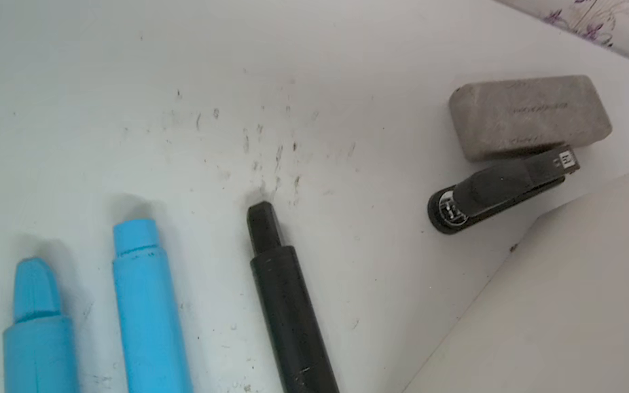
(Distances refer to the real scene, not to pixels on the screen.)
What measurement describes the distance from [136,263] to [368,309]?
0.525ft

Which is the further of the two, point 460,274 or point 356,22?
point 356,22

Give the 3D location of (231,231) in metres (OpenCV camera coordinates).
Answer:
(-0.057, 0.023, 0.350)

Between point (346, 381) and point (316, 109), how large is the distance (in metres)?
0.203

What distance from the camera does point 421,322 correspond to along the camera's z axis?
0.353m

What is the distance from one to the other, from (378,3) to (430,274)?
0.825 ft

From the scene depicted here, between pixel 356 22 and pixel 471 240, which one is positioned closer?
pixel 471 240

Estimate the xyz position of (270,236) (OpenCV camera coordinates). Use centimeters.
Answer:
(-2.7, 2.6, 33.1)

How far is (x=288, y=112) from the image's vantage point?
386 millimetres

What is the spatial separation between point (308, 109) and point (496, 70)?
20.7 centimetres

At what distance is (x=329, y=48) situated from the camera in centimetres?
41.3

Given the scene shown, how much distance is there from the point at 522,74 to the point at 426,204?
19.0 centimetres

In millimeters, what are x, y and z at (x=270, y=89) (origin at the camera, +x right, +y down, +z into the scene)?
(-33, -84, 389)

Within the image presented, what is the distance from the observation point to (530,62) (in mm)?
458

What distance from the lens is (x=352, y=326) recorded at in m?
0.344

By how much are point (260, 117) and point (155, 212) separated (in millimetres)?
103

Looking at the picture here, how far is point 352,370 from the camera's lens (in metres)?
0.335

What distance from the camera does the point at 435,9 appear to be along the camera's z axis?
1.485ft

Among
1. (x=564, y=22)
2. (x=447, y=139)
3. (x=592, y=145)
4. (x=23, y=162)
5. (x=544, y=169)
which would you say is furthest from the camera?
(x=564, y=22)

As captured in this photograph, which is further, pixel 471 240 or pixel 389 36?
pixel 389 36

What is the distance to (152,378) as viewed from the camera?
286 mm

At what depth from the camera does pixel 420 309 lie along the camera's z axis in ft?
1.166

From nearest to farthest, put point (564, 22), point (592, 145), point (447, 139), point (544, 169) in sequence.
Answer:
point (544, 169) < point (447, 139) < point (592, 145) < point (564, 22)
